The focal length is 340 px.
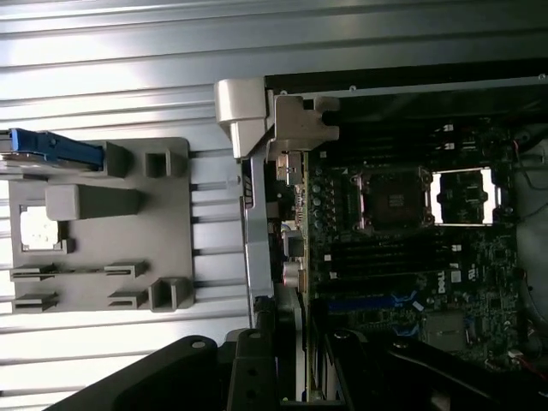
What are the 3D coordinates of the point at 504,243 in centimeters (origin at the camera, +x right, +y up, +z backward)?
(27.6, -4.0, -39.7)

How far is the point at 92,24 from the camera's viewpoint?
1.328 feet

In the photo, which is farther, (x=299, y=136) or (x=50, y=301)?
(x=50, y=301)

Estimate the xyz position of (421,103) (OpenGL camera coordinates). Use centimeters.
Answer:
(14.2, 10.2, -31.9)

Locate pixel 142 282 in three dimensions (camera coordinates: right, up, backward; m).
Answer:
(-0.159, -0.089, -0.410)

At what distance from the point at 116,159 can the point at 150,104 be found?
8.0 centimetres

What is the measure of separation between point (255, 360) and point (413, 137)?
1.188 ft

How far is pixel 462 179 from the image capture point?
393 millimetres

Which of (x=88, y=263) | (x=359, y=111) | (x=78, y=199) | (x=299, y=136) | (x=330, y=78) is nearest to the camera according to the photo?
(x=299, y=136)

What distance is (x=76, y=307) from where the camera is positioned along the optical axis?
1.347ft

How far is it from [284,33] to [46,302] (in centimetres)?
42.9

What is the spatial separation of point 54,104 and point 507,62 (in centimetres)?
47.0

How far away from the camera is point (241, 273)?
0.412 m

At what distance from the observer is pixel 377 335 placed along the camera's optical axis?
1.312 feet

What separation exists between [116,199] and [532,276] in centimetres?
49.5

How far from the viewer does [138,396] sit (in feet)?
0.259

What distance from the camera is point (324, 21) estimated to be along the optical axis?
0.401 m

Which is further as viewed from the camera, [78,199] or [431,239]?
[431,239]

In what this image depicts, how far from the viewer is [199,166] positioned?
0.410 metres

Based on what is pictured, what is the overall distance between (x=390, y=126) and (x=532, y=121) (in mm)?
180

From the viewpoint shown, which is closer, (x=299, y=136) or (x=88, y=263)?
(x=299, y=136)

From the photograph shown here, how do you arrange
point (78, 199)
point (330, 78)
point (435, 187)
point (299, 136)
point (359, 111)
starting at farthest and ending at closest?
1. point (435, 187)
2. point (359, 111)
3. point (78, 199)
4. point (330, 78)
5. point (299, 136)

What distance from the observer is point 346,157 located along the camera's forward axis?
0.388m
